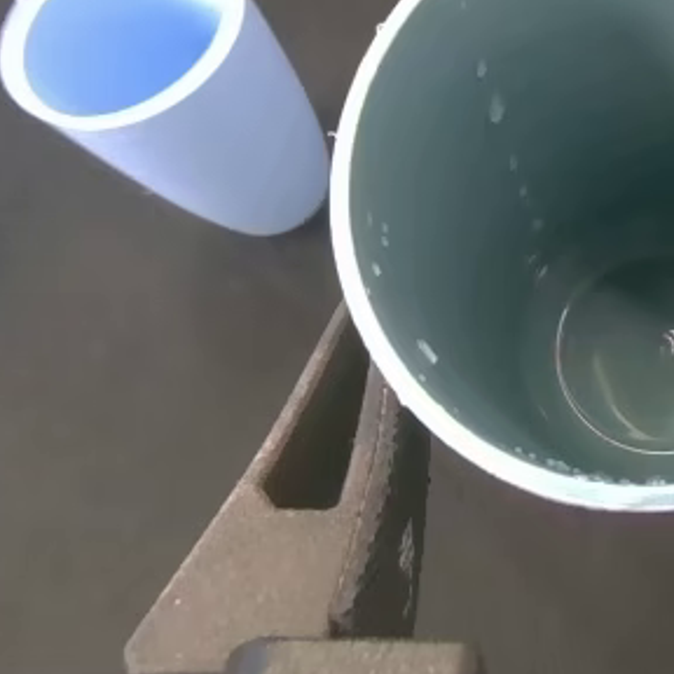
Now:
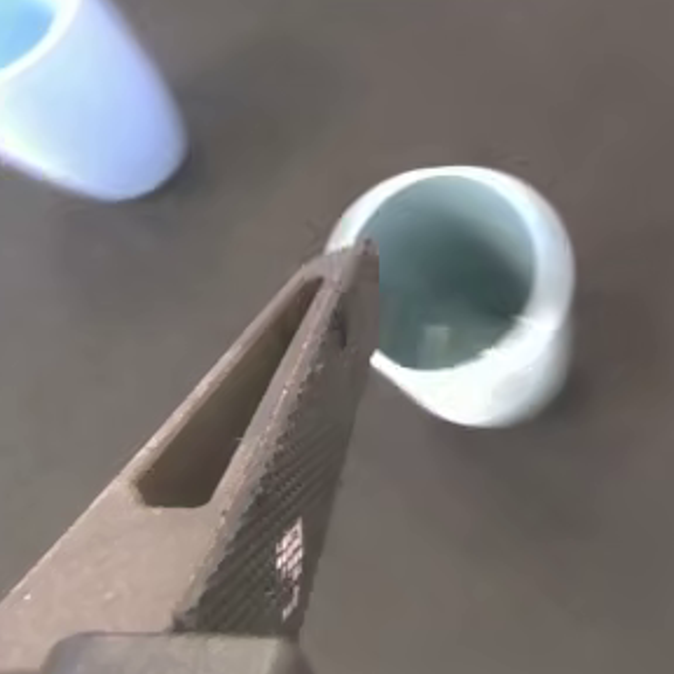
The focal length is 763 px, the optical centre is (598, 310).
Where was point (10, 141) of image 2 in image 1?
[156, 174]
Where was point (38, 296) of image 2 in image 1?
[169, 337]
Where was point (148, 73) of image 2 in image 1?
[301, 104]
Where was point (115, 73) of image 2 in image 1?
[269, 104]
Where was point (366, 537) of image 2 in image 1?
[503, 647]
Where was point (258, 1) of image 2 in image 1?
hidden
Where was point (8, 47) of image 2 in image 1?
[162, 74]
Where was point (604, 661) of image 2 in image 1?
out of view
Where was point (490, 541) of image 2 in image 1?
[648, 669]
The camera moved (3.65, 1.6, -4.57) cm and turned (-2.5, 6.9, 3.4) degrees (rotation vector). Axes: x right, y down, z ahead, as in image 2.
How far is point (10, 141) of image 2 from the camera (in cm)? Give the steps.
Match in image 1: (156, 174)
Lens distortion: too large to triangulate
Depth ≈ 28.8 cm
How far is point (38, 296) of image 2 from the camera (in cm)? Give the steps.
Match in image 1: (169, 337)
Lens distortion: too large to triangulate
Depth ≈ 33.9 cm
